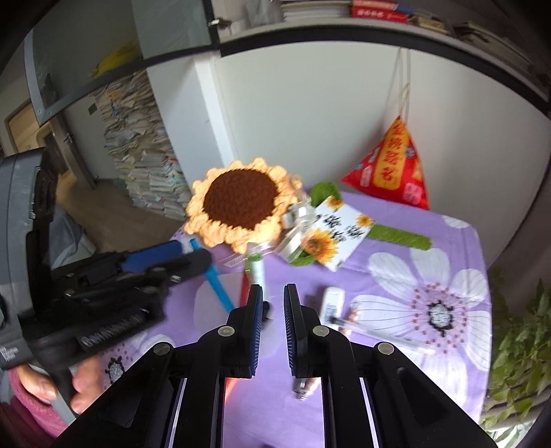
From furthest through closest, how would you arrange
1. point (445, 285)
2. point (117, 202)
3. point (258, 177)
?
point (117, 202), point (258, 177), point (445, 285)

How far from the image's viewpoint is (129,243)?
1216 mm

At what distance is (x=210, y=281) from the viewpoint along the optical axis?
0.191 metres

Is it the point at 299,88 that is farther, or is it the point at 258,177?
the point at 299,88

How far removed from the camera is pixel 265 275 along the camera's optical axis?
1.001ft

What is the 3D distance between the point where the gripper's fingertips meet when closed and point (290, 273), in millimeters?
170

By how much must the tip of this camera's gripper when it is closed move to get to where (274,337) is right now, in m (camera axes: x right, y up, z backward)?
(0.000, -0.088, -0.108)

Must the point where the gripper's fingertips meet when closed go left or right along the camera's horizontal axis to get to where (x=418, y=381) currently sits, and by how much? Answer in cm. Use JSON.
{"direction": "right", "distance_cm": 4.7}

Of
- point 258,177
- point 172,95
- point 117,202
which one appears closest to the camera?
point 258,177

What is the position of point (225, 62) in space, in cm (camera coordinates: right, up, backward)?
(-13.7, 49.3, -44.8)

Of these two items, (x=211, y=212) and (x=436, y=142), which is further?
(x=436, y=142)

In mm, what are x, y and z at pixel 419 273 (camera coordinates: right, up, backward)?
(216, -57, -257)

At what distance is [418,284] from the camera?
246 mm

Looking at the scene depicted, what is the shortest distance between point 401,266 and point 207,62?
0.692 m

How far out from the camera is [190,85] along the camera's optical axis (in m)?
0.476

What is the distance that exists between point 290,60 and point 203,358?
58.6 centimetres

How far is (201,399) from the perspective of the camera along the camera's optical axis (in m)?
0.044

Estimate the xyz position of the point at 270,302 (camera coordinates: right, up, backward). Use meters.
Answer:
(-0.004, -0.088, -0.271)

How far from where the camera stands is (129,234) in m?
1.277

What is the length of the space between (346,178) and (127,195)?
204.7 cm

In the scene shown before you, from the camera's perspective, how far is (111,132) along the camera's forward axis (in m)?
0.919

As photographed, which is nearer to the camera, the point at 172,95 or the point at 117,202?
the point at 172,95

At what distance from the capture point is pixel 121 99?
0.710m

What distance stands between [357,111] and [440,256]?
0.387 metres

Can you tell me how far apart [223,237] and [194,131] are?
0.491 metres

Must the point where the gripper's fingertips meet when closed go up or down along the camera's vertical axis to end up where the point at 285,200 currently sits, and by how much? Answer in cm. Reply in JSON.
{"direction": "up", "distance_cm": 9.1}

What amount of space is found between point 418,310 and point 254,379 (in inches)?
8.86
